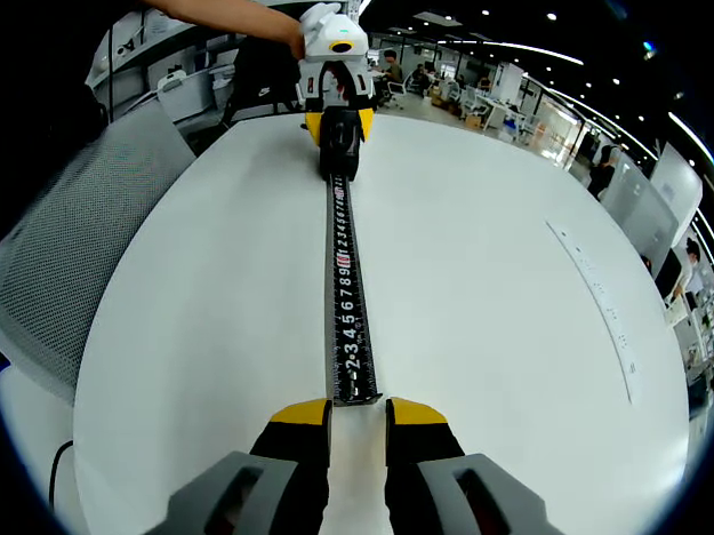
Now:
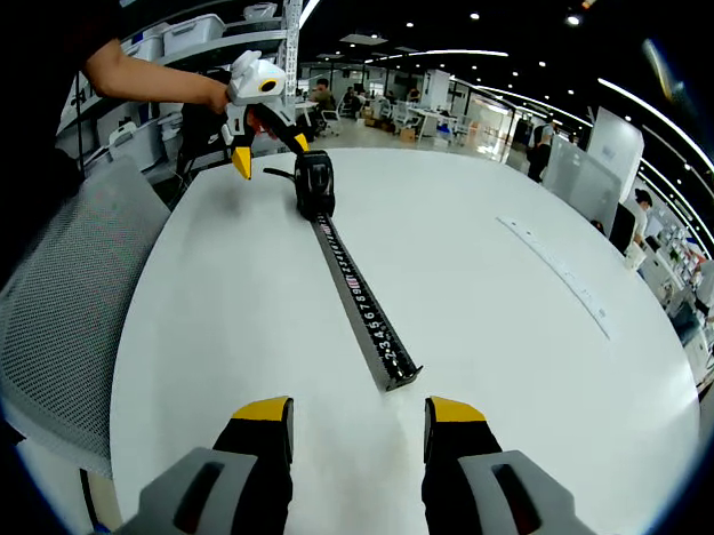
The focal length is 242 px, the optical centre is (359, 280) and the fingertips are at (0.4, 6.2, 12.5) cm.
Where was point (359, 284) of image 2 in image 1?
[351, 263]
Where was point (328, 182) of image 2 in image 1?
[352, 142]
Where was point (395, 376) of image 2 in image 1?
[349, 393]
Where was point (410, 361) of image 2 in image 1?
[373, 380]
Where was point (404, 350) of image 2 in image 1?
[371, 363]
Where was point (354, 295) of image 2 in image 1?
[339, 276]
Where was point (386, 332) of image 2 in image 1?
[359, 332]
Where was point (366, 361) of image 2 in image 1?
[324, 360]
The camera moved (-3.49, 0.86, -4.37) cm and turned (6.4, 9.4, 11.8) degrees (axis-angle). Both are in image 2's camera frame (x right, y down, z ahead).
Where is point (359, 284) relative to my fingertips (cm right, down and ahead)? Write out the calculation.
In image 1: (351, 263)
Lens distortion: small
With the camera's turn undone = (351, 263) rotated by (-6.4, -9.4, -11.8) degrees = (310, 296)
Parallax in x = 310 - 359 = -49 px
Pixels from centre = 310 - 359 = -49 px
Depth = (focal length * move right - pixels from centre * move ahead) / parallax = (242 * (-3.49) - (-49) * (-4.37)) / (-49) = (-844.58 - 214.13) / (-49) = -1058.71 / (-49) = 21.6 cm
Right of the camera = (x - centre x) * depth / focal length = (359 - 359) * 21.6 / 242 = 0.0 cm
Down from the camera = (y - centre y) * depth / focal length = (284 - 280) * 21.6 / 242 = 0.4 cm
Offset = (right, down, depth) - fingertips = (0.0, 0.4, 21.6) - (0.4, 6.2, 12.5) = (-0.4, -5.8, 9.1) cm
Is that point where the fingertips would close? no
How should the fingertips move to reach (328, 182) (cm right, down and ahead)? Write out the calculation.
In image 1: (352, 142)
Lens distortion: significant, but it mostly cancels in the depth
With the camera's turn undone = (352, 142) rotated by (-6.4, -9.4, -11.8) degrees = (289, 181)
Parallax in x = 289 - 328 = -39 px
Pixels from centre = 289 - 359 = -70 px
Depth = (focal length * move right - pixels from centre * move ahead) / parallax = (242 * (-3.49) - (-70) * (-4.37)) / (-39) = (-844.58 - 305.9) / (-39) = -1150.48 / (-39) = 29.5 cm
Right of the camera ≈ -4.0 cm
Down from the camera ≈ -12.7 cm
Offset = (right, down, depth) - fingertips = (-4.0, -12.7, 29.5) - (0.4, 6.2, 12.5) = (-4.4, -18.9, 17.0) cm
Is that point where the fingertips would close? no
